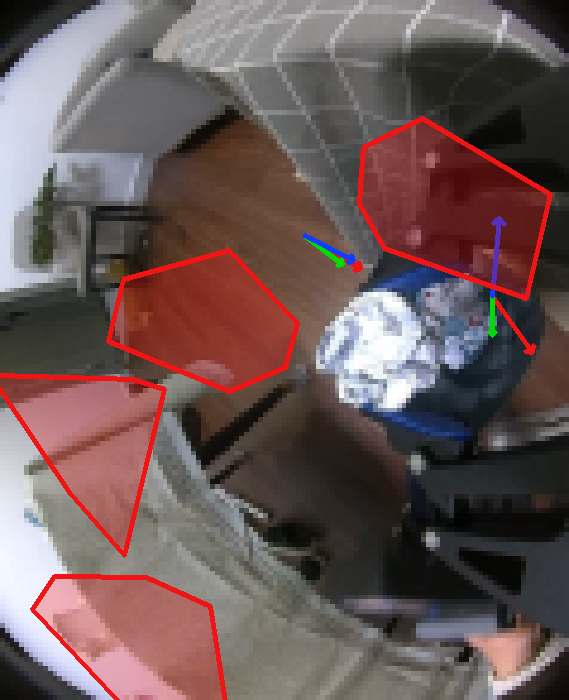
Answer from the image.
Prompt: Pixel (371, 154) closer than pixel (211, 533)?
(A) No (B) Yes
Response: B

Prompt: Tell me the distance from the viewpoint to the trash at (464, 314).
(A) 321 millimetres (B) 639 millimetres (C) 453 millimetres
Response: C

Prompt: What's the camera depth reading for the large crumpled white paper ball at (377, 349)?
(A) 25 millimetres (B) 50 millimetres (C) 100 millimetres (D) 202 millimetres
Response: C

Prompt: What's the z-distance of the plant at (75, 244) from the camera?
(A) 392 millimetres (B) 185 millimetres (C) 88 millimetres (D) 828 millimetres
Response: D

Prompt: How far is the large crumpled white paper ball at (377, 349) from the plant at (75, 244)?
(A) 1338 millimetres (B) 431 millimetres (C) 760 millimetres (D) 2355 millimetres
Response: A

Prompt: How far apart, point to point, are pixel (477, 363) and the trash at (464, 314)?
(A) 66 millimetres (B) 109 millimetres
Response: B

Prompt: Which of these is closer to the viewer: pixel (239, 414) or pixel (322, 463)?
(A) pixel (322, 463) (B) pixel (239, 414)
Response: A

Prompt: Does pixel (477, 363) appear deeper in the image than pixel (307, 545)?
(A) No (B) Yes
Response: A

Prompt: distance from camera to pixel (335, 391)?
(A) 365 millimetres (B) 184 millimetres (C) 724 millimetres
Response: C

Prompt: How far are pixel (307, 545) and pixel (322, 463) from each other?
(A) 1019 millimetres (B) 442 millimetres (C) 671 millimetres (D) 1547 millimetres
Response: B

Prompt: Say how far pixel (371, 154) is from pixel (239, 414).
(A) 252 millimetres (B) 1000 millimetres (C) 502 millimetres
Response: B

